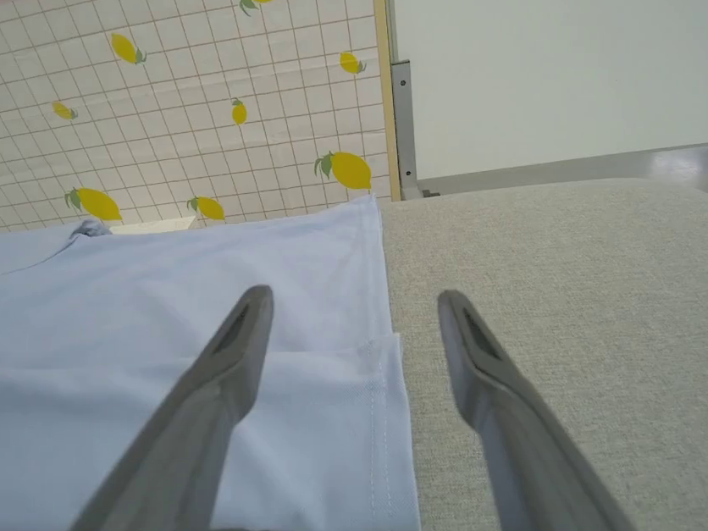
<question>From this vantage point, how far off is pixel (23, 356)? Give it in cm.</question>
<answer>28.1 cm</answer>
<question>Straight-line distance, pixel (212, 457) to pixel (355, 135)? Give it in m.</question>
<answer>0.831 m</answer>
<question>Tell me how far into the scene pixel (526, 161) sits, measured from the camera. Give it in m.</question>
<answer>1.054 m</answer>
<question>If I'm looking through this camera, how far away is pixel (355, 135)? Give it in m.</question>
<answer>0.846 m</answer>
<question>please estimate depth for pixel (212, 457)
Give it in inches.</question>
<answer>2.7 in</answer>
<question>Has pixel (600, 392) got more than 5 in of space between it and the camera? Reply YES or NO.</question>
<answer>YES</answer>
